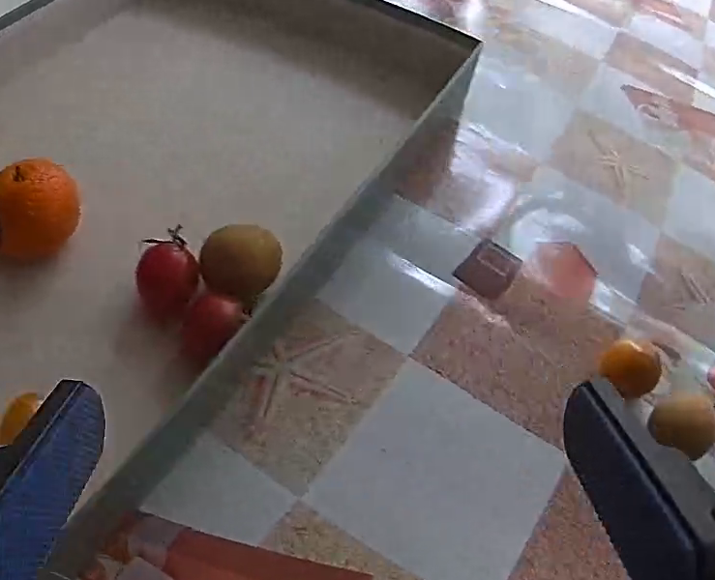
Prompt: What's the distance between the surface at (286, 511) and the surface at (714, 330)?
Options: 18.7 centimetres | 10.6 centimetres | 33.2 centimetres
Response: 18.7 centimetres

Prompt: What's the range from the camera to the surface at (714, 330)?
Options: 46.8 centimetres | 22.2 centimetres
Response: 22.2 centimetres

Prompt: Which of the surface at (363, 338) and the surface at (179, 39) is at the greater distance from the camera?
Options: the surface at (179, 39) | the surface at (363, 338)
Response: the surface at (179, 39)

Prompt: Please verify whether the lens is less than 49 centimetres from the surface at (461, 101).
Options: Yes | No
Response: Yes

